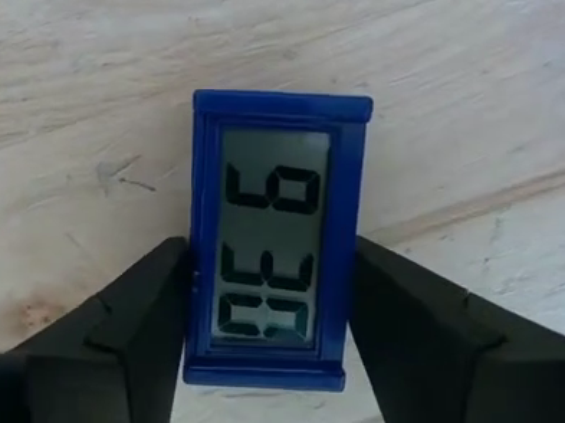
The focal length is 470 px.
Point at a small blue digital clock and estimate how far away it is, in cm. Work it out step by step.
Position in the image: (279, 140)
Endpoints: (269, 386), (283, 93)
Size in pixels = sqrt((283 - 269)^2 + (386 - 93)^2) = 293 px
Physical size ≈ 5.9 cm
Depth = focal length * physical size / size in pixels = 470 * 5.9 / 293 = 9.5 cm
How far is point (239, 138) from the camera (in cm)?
9.2
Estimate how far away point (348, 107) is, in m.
0.088
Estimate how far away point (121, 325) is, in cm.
6.5
